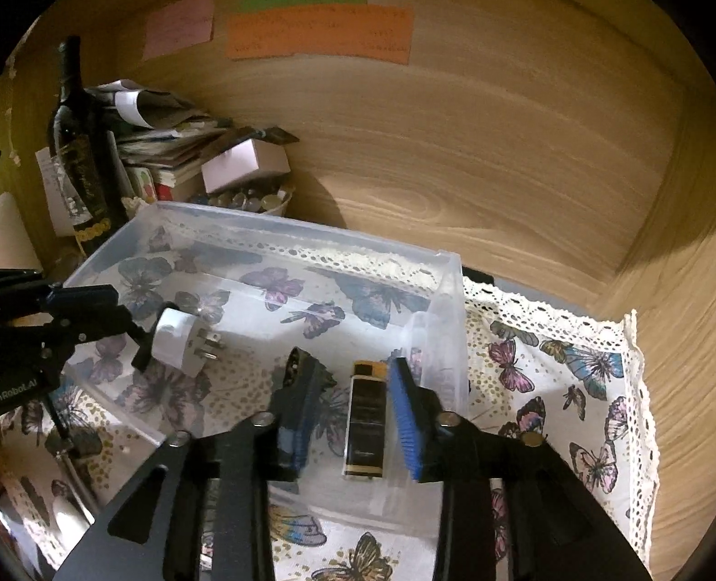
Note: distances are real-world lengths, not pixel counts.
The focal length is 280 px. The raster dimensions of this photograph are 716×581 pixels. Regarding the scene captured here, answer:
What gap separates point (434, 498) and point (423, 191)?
0.282 m

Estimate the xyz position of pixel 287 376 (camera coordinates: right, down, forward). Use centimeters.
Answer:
(-4.5, 5.5, 17.1)

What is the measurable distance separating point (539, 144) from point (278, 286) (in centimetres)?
29.3

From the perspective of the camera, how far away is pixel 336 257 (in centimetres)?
20.3

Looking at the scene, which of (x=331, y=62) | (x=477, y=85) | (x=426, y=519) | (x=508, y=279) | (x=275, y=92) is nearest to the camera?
(x=426, y=519)

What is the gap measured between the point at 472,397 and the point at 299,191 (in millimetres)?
290

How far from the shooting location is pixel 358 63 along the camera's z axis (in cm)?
21.2

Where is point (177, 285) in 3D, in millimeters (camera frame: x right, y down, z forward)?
(-171, -5, 229)

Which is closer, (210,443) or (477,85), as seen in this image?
(210,443)

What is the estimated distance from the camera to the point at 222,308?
21.8 centimetres

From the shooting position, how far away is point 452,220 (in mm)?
298

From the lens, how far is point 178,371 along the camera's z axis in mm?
168

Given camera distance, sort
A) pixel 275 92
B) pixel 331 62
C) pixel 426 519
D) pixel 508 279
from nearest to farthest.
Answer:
1. pixel 426 519
2. pixel 331 62
3. pixel 275 92
4. pixel 508 279

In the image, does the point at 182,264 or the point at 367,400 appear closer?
the point at 367,400

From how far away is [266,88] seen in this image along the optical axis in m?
0.247

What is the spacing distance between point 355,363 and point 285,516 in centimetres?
11.0

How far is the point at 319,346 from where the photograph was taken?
0.675 feet

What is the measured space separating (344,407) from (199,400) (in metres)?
0.099

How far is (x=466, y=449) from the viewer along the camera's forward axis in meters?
0.061

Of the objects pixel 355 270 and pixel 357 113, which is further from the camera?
pixel 357 113

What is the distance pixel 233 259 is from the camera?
238 millimetres

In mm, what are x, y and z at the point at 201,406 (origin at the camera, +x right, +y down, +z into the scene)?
(-104, 77, 154)

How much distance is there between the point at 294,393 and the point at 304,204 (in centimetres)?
28.9
